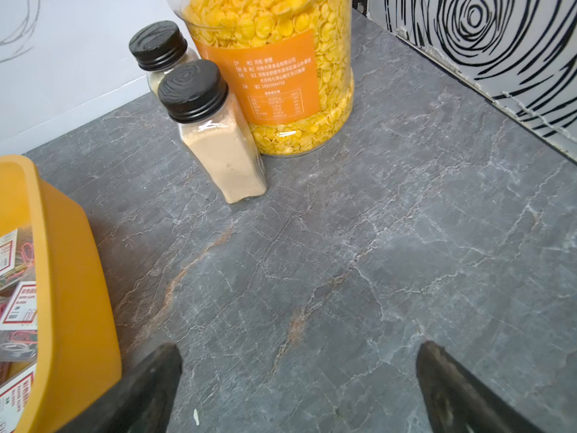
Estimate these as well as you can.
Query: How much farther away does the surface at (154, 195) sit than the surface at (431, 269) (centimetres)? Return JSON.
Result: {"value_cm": 9.3}
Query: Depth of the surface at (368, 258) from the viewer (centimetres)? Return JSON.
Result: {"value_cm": 18.8}
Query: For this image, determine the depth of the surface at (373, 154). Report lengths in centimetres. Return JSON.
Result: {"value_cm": 23.0}
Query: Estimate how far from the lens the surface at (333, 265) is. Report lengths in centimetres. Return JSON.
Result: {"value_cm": 19.2}
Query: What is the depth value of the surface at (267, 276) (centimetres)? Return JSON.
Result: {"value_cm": 20.0}
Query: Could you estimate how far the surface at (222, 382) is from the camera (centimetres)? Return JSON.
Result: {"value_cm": 17.2}
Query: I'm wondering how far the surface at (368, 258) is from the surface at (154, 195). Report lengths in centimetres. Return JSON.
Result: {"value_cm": 22.7}
